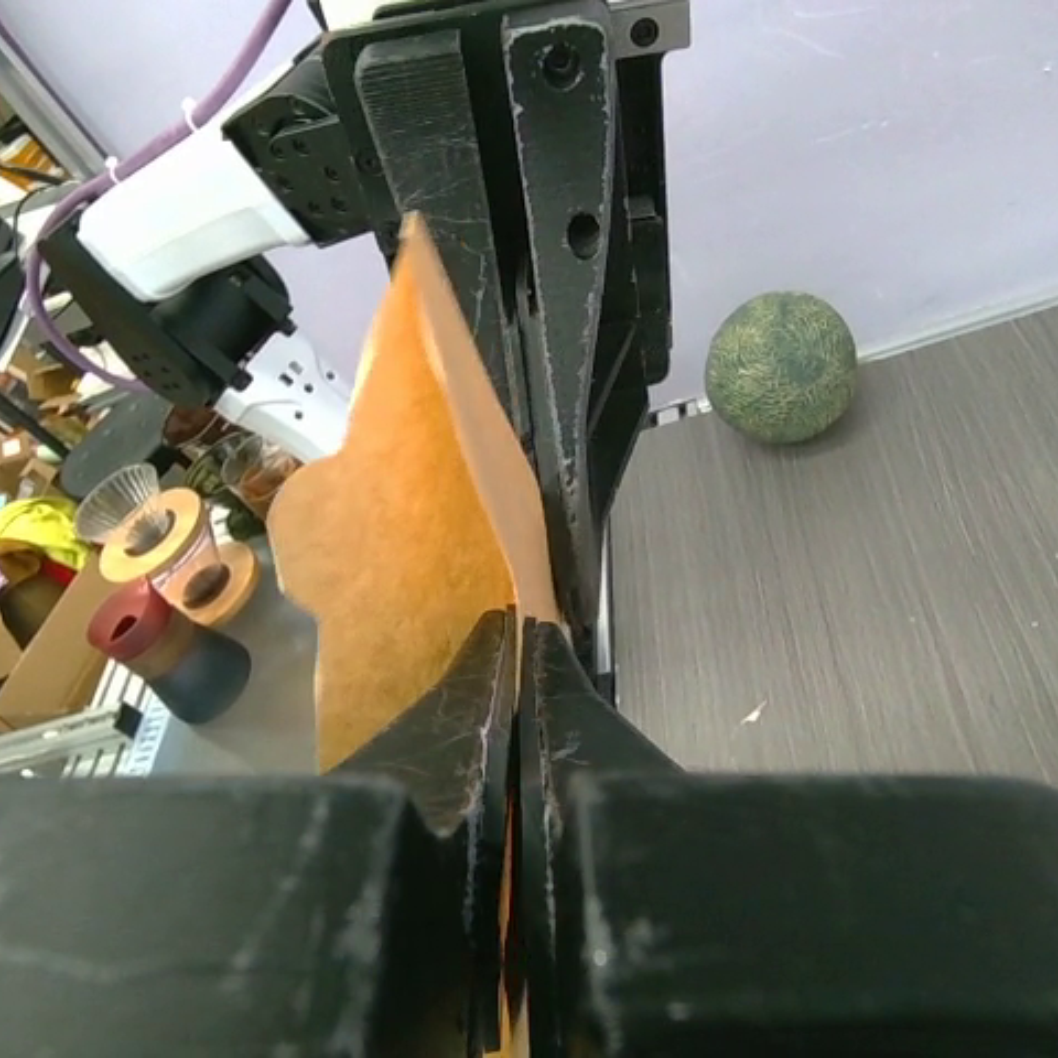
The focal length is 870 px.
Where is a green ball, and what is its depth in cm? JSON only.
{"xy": [781, 369], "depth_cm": 65.5}
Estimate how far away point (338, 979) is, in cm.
3.3
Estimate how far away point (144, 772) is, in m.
0.818
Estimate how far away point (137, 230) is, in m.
0.416
